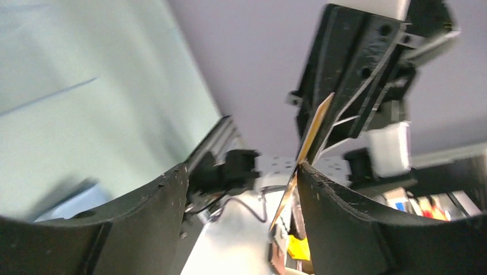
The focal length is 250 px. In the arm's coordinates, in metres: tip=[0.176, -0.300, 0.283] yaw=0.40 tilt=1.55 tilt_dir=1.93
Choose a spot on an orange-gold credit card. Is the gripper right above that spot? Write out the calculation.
Orange-gold credit card: at (321, 110)
Going straight down, the gripper lands at: (4, 235)
Gap right in the picture ≈ 0.017 m
Gap up in the picture ≈ 0.040 m
Picture right, in the arm's axes = (cos(yaw), sin(yaw)) = (cos(0.40), sin(0.40)) = (0.921, 0.389)
Picture up, in the arm's axes = (-sin(yaw), cos(yaw)) = (-0.389, 0.921)
Move = gap right × picture right + gap up × picture up = 0.017 × (0.921, 0.389) + 0.040 × (-0.389, 0.921) = (0.000, 0.043) m
Goal = tip + move = (0.176, -0.300) + (0.000, 0.043) = (0.176, -0.257) m
Length of the move = √(0.000² + 0.043²) = 0.043 m
Lined up (within 0.02 m)? 0.043 ≥ 0.02, so no
